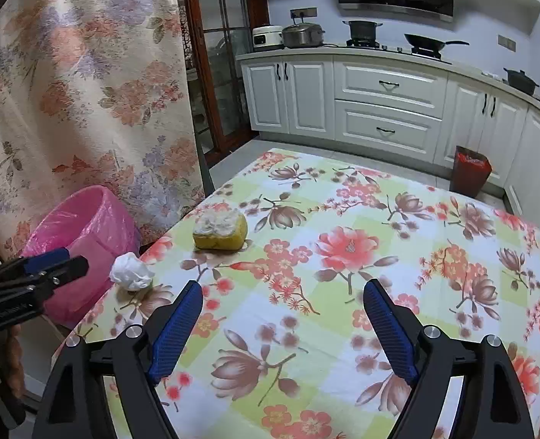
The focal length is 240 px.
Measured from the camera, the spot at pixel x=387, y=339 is 0.076 m away.
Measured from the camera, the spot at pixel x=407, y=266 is 0.240 m away.
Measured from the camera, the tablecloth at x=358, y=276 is 0.245 m away.
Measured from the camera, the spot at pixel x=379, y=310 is 0.087 m away.
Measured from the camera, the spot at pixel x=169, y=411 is 0.155 m away.
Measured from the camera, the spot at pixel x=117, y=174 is 0.439 m away.
